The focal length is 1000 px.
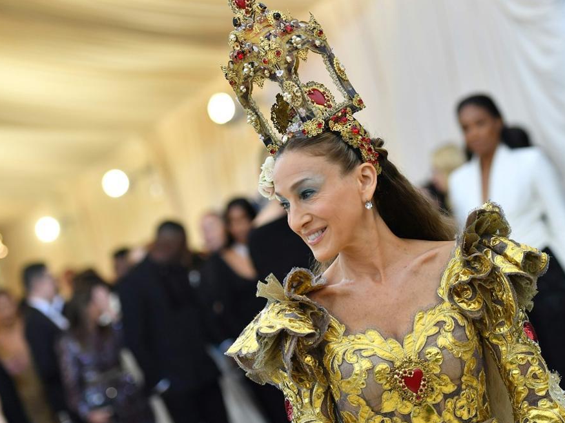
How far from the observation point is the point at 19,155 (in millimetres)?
12220

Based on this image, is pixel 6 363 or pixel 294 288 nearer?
pixel 294 288

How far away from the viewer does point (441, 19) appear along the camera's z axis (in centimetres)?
746

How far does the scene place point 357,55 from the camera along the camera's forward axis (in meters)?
8.42

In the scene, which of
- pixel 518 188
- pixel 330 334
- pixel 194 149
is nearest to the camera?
pixel 330 334

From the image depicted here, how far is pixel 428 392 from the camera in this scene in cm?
233

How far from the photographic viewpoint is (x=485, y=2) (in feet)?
23.2

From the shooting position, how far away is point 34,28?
7910 mm

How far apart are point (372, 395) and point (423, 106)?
562 cm

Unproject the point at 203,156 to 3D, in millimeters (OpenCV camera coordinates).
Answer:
(-929, -646, 11763)

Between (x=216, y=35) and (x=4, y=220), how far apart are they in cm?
951

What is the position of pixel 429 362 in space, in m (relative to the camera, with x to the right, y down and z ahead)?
(0.34, 0.35, 2.32)

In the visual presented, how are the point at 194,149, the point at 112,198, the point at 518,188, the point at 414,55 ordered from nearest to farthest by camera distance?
the point at 518,188
the point at 414,55
the point at 194,149
the point at 112,198

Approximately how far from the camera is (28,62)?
8.66m

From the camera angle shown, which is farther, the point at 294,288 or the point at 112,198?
the point at 112,198

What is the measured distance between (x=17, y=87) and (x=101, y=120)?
2032mm

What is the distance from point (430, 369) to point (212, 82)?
858 centimetres

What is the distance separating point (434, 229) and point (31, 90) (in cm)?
744

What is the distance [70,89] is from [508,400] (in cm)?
775

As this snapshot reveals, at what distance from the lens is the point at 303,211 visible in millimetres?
2388

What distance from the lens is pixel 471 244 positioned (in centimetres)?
241

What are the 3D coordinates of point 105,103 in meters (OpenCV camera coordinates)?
(-1.85, -1.13, 10.56)

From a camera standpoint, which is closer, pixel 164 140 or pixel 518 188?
pixel 518 188
